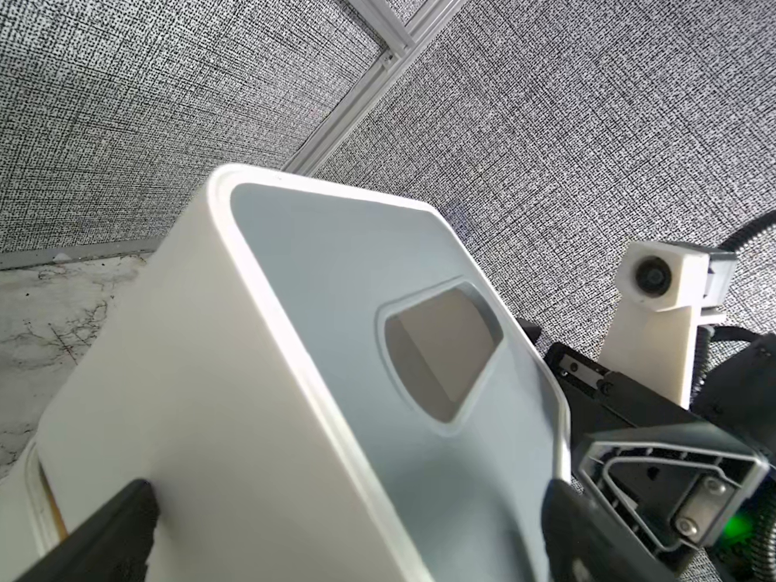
Image up/down needed from the tool axis for the grey slotted lid at <373, 296>: up
lateral gap from the fingertips to the grey slotted lid at <373, 296>: right: 0.4in
TCP advance needed to reach the grey slotted lid at <373, 296>: 1.4in
